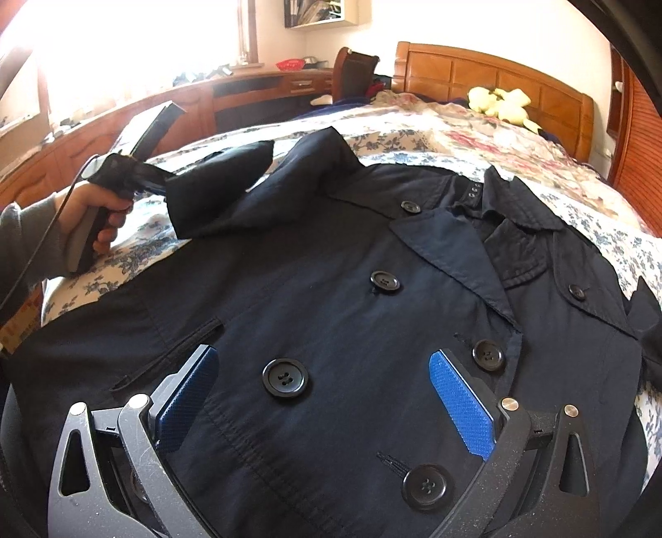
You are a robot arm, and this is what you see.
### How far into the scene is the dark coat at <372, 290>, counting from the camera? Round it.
19 cm.

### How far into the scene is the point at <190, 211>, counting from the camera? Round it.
21 cm.

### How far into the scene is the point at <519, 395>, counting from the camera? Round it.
11 cm.

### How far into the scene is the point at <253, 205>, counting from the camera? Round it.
23 cm.

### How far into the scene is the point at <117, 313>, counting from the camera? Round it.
14 cm.

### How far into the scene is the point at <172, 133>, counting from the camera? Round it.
87 cm.

